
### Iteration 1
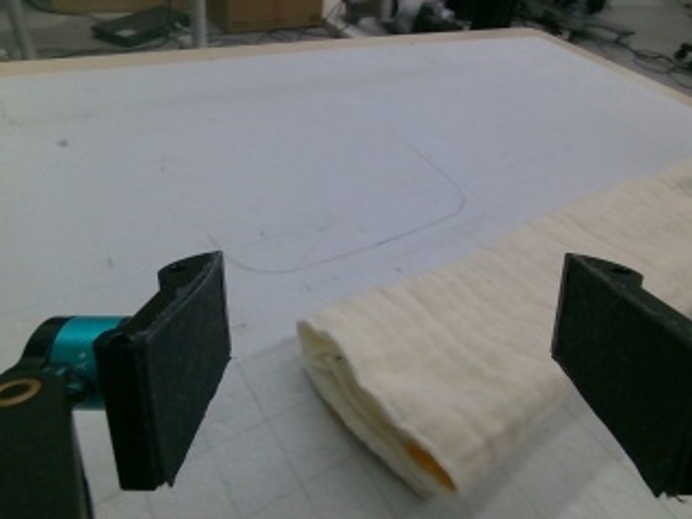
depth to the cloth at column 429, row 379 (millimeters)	155
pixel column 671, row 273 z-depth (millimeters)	215
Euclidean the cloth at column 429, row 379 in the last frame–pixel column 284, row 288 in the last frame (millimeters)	74

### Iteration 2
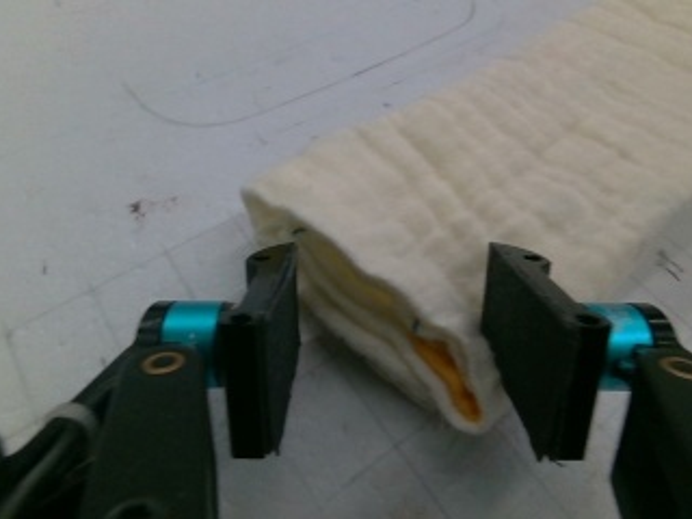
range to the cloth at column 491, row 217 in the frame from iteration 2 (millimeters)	107
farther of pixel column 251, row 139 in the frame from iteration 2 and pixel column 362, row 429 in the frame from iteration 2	pixel column 251, row 139 in the frame from iteration 2
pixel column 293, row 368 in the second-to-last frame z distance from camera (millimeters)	170
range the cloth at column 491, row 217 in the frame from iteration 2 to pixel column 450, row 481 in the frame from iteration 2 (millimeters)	58
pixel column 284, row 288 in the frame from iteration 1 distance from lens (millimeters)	198
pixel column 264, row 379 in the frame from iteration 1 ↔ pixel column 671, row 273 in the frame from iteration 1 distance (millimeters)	189
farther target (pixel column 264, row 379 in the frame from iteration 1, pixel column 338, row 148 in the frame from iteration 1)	pixel column 338, row 148 in the frame from iteration 1
